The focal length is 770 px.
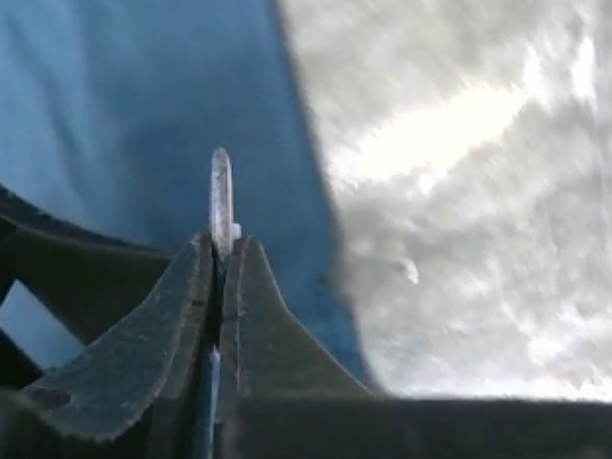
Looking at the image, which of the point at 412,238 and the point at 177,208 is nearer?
the point at 412,238

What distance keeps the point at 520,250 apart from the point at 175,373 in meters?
0.203

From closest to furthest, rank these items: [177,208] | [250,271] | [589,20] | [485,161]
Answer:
[250,271] → [589,20] → [485,161] → [177,208]

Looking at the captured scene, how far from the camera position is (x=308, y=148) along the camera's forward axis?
0.987 feet

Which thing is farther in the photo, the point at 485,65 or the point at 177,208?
the point at 177,208

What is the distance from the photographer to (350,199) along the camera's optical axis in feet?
0.977

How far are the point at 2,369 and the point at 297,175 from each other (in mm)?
139

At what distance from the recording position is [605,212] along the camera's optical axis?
0.827ft

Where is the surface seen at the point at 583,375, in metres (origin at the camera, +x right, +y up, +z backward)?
(0.091, -0.048, -0.265)

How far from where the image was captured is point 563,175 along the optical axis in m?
0.256

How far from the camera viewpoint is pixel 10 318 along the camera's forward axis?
1.352 feet

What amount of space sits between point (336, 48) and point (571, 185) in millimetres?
98

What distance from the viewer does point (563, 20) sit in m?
0.247

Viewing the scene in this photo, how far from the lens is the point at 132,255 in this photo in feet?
0.991

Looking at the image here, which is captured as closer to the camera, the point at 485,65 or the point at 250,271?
the point at 250,271

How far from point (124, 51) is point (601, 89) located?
202 mm

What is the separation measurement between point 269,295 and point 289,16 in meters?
0.206

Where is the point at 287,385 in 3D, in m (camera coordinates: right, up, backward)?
(-0.002, -0.016, -0.082)

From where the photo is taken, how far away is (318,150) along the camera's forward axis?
0.986ft

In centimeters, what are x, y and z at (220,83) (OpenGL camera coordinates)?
(-3.6, 6.1, -31.6)

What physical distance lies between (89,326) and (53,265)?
0.031 metres

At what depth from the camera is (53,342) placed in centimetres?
39.7

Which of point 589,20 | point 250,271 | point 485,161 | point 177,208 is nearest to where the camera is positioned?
point 250,271
